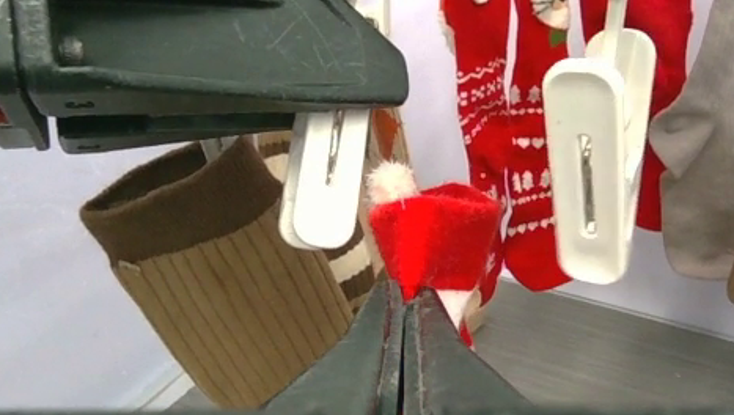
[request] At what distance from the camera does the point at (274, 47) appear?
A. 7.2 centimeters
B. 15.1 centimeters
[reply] B
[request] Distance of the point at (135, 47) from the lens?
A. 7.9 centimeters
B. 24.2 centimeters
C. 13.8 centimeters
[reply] C
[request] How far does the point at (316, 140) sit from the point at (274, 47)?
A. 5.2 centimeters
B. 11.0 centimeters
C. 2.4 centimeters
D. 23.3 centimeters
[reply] C
